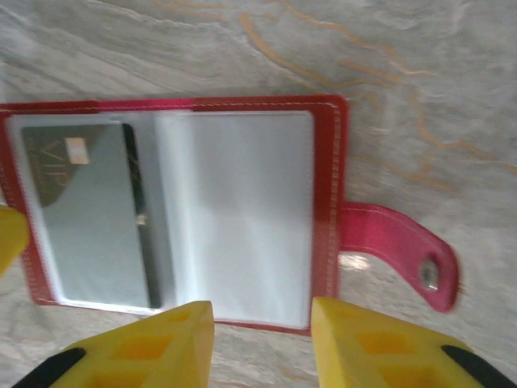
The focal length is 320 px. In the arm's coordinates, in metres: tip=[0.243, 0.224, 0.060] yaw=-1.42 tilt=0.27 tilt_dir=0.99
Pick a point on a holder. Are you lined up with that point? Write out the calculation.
Holder: pixel (327, 162)
Spot straight below the gripper: (283, 247)
Error right in the picture: about 0.018 m
Error up in the picture: about 0.038 m
Picture right, in the arm's axes = (cos(yaw), sin(yaw)) = (cos(-1.42), sin(-1.42)) = (0.150, -0.989)
Picture up, in the arm's axes = (-sin(yaw), cos(yaw)) = (0.989, 0.150)
Move = error right * picture right + error up * picture up = 0.018 * (0.150, -0.989) + 0.038 * (0.989, 0.150) = (0.040, -0.012) m
New position = tip + move = (0.243, 0.224) + (0.040, -0.012) = (0.283, 0.212) m
Length of the move = sqrt(0.040^2 + (-0.012)^2) = 0.042 m
Lined up (within 0.02 m)? 0.042 >= 0.02, so no
